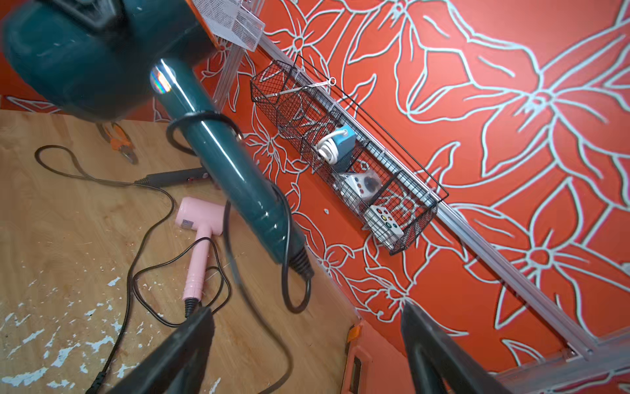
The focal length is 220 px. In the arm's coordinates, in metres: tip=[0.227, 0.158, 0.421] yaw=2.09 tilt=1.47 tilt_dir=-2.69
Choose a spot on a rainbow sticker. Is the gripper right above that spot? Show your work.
Rainbow sticker: pixel (160, 81)
Going straight down, the gripper lands: below the picture
Error right in the picture ≈ -0.125 m
Error up in the picture ≈ 0.113 m
Picture right, in the arm's axes = (cos(yaw), sin(yaw)) = (cos(2.09), sin(2.09)) = (-0.496, 0.868)
Picture up, in the arm's axes = (-sin(yaw), cos(yaw)) = (-0.868, -0.496)
Move = error right × picture right + error up × picture up = -0.125 × (-0.496, 0.868) + 0.113 × (-0.868, -0.496) = (-0.036, -0.165) m
Goal = tip + move = (0.227, 0.158) + (-0.036, -0.165) = (0.191, -0.007) m
Length of the move = √((-0.036)² + (-0.165)²) = 0.169 m
Lined up (within 0.02 m)? 0.169 ≥ 0.02, so no
